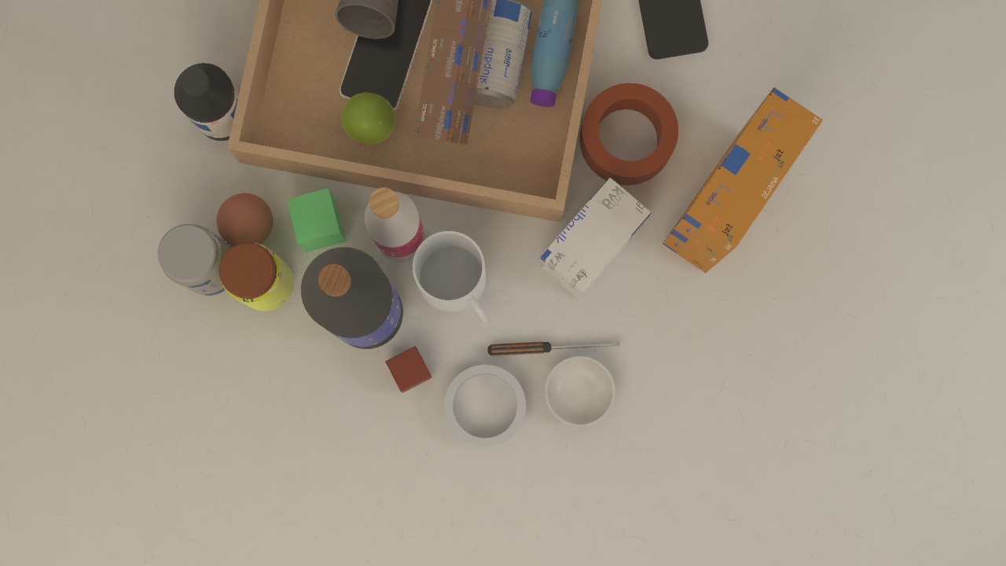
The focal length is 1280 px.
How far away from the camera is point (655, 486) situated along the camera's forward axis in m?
1.525

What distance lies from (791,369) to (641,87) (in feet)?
1.257

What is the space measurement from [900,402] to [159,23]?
1.018 m

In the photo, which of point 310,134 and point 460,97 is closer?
point 460,97

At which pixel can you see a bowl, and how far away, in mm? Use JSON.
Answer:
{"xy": [580, 391], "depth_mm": 1535}

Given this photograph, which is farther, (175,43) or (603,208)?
(175,43)

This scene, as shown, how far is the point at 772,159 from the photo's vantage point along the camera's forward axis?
4.478 feet

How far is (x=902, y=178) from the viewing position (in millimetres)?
1573

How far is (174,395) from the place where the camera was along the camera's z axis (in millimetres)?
1538

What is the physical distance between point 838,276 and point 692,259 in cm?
18.3

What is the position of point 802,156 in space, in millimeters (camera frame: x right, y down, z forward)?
(368, -155, 1576)

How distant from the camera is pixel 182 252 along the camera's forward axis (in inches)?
56.72

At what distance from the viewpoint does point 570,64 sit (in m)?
1.588

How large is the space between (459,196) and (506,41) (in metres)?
0.193

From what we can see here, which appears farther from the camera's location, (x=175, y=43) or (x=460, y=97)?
(x=175, y=43)

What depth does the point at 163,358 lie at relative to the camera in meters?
1.543

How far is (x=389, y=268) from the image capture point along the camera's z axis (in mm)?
1558

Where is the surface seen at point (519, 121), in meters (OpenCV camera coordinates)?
(0.021, -0.199, 1.578)

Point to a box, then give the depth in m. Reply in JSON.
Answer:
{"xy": [594, 237], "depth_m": 1.485}
